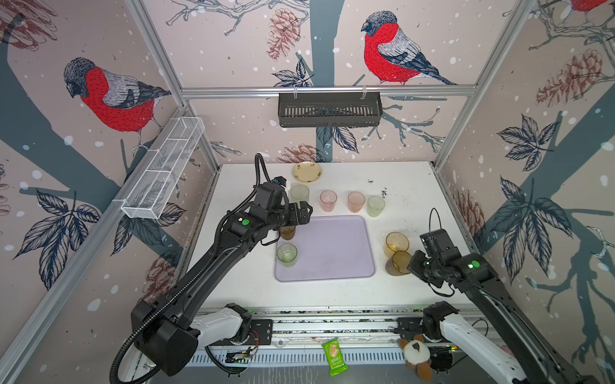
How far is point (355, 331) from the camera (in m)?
0.758
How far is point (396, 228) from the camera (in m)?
0.989
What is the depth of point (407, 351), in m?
0.690
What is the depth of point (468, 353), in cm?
56.3
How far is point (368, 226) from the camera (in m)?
0.994
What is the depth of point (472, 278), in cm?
48.9
